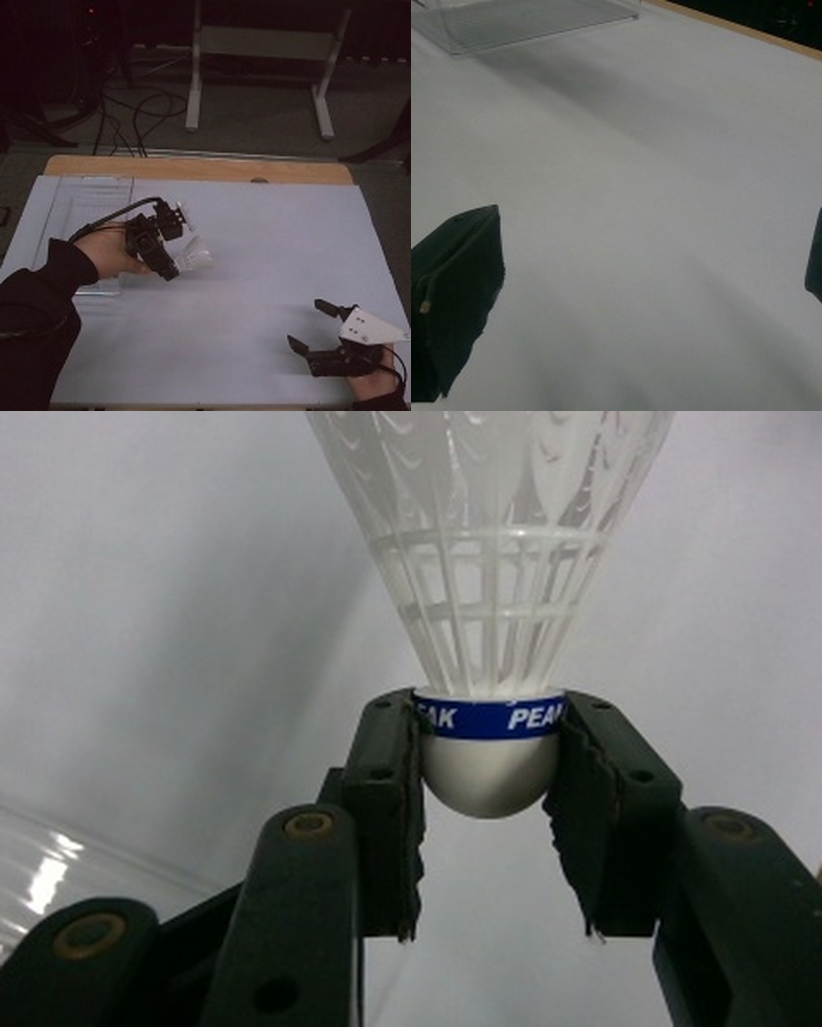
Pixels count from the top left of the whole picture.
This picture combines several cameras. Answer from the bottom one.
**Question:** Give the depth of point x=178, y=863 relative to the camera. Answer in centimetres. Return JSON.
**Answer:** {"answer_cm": 22.0}

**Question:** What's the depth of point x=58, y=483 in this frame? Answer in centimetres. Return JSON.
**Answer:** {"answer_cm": 21.0}

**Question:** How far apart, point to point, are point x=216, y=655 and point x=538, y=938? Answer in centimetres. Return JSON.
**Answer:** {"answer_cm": 17.3}

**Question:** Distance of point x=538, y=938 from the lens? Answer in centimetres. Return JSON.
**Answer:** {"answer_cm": 23.1}

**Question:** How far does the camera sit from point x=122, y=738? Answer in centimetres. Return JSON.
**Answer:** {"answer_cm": 21.6}

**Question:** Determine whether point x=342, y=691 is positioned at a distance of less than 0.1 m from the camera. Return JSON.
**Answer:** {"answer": false}

